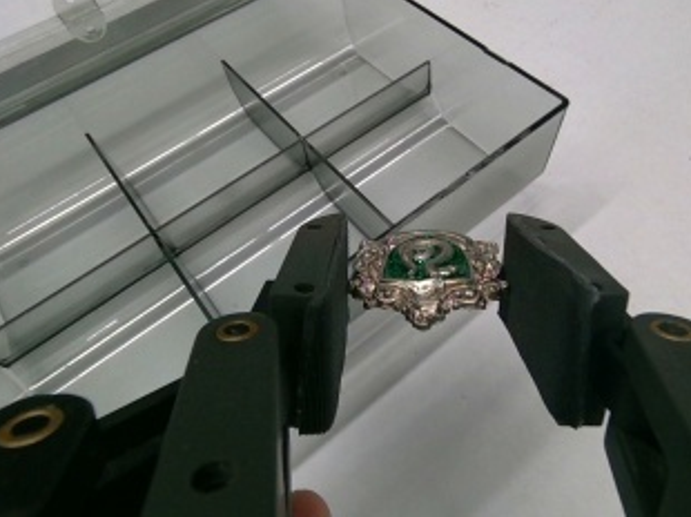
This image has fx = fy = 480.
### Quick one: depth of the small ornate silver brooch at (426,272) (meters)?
~0.092 m

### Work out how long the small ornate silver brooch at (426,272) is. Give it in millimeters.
~31 mm

